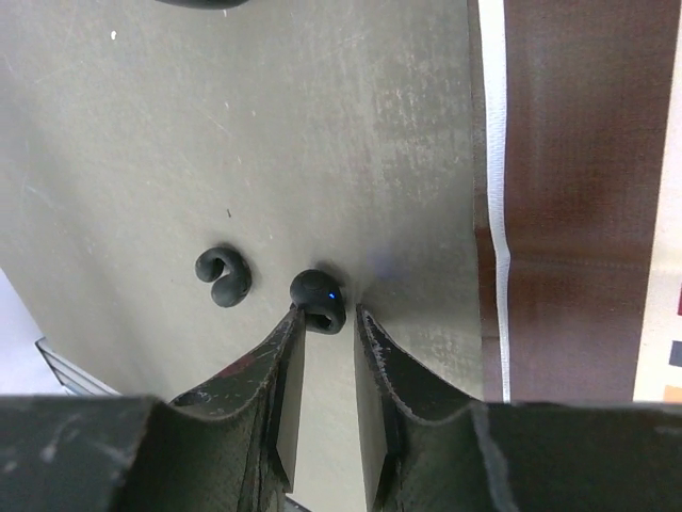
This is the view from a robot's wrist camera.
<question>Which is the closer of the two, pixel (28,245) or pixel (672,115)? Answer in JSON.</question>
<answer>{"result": "pixel (672,115)"}</answer>
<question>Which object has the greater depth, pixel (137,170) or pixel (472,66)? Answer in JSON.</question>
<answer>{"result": "pixel (137,170)"}</answer>
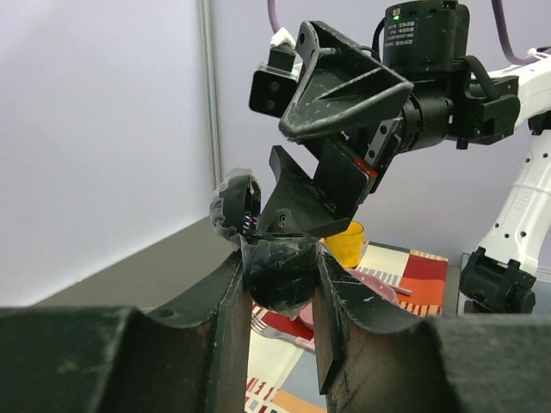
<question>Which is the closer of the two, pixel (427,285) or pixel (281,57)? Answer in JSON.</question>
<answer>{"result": "pixel (281,57)"}</answer>
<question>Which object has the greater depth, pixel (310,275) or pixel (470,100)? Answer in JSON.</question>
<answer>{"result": "pixel (470,100)"}</answer>
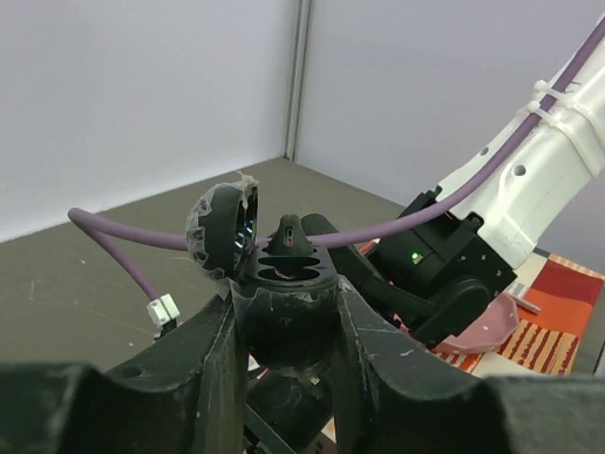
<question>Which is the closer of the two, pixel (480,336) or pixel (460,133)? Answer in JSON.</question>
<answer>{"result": "pixel (480,336)"}</answer>
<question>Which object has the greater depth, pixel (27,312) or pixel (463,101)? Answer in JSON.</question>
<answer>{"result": "pixel (463,101)"}</answer>
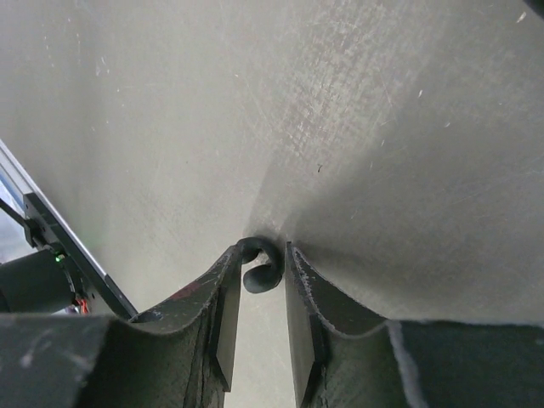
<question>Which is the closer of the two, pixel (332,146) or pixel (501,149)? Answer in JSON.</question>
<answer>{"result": "pixel (501,149)"}</answer>
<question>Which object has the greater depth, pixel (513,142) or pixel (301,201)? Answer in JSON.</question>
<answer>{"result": "pixel (301,201)"}</answer>
